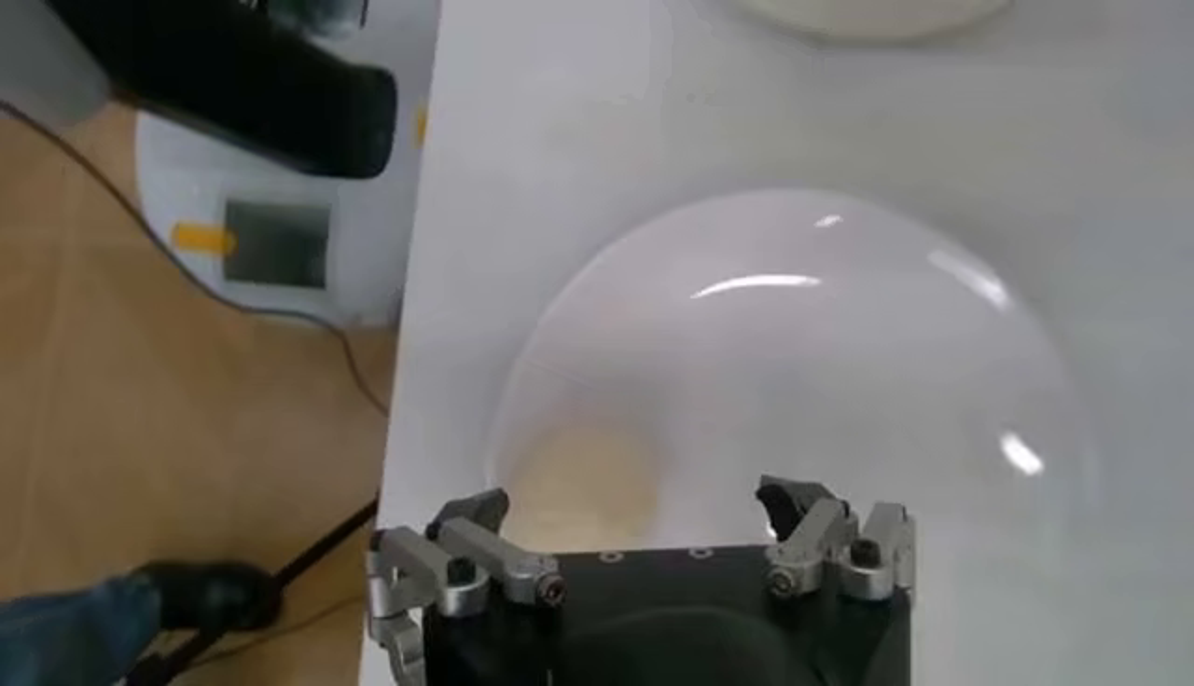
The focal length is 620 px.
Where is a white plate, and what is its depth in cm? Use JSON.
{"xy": [786, 340], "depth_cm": 34.2}
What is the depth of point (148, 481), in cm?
114.2
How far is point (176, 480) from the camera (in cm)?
113.9
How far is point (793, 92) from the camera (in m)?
0.36
